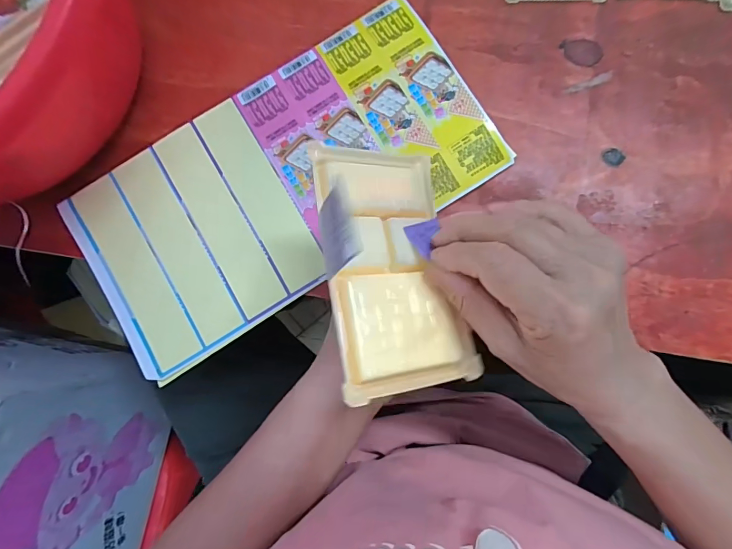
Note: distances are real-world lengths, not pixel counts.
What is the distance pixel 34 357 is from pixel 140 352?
0.217m

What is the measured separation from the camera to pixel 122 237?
1.102 feet

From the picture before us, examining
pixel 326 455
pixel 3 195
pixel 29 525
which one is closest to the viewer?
pixel 326 455

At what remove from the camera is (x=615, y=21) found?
1.014 ft

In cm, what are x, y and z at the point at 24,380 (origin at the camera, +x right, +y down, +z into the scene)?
(-32.5, 10.1, 39.9)

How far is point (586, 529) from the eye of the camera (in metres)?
0.205

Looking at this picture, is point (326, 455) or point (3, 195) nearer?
point (326, 455)

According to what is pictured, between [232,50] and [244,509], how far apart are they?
35.2 centimetres

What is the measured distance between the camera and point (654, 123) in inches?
11.56

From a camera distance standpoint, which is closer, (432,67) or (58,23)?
(58,23)

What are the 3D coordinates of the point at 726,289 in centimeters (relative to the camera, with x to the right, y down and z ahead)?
(26.3, 1.1, 27.7)

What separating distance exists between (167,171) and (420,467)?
0.300 meters

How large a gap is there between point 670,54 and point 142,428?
704 millimetres

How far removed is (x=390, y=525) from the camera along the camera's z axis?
0.210 m

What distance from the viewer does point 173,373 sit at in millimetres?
328

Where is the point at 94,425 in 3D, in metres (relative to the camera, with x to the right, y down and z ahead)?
(-0.302, 0.168, 0.466)

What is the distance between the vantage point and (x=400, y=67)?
313mm

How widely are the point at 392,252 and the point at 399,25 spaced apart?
212mm

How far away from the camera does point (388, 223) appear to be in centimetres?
22.7

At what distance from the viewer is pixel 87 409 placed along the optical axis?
0.453 meters

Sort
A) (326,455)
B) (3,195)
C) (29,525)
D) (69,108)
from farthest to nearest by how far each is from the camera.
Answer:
(29,525) → (3,195) → (69,108) → (326,455)

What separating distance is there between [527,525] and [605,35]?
357mm

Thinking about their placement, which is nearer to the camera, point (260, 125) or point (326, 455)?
point (326, 455)
